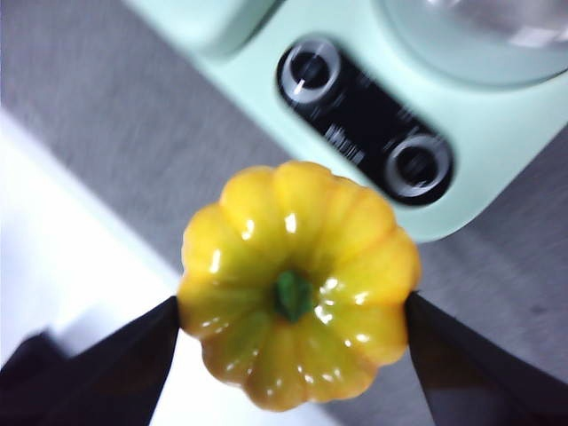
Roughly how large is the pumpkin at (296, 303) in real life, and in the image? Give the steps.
Actual size ≈ 6.9 cm
Edges: (286, 410), (310, 162)
Size in pixels = √((310 - 286)² + (410 - 162)²) = 249 px
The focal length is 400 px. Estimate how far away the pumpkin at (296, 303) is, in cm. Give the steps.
Distance = focal length · actual size / size in pixels = 400 · 6.9 / 249 = 11.1 cm
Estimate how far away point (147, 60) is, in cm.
33.7
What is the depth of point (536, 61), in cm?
18.9
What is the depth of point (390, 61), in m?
0.25
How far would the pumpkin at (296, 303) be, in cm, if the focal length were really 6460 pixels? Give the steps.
Distance = focal length · actual size / size in pixels = 6460 · 6.9 / 249 = 179.0 cm
